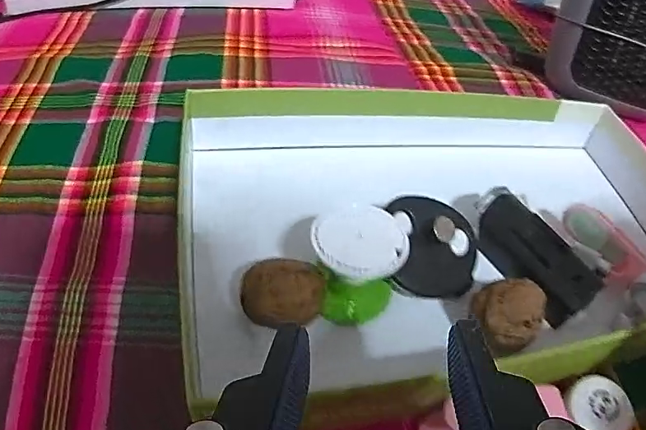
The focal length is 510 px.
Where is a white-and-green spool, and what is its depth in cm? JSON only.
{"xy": [358, 242], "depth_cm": 17.1}
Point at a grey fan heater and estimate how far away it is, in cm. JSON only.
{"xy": [628, 35], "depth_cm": 31.9}
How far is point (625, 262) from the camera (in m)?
0.212
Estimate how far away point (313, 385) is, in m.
0.164
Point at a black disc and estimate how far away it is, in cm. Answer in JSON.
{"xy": [434, 257], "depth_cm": 19.9}
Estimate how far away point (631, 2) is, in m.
0.303
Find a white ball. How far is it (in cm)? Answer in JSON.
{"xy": [599, 405], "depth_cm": 15.6}
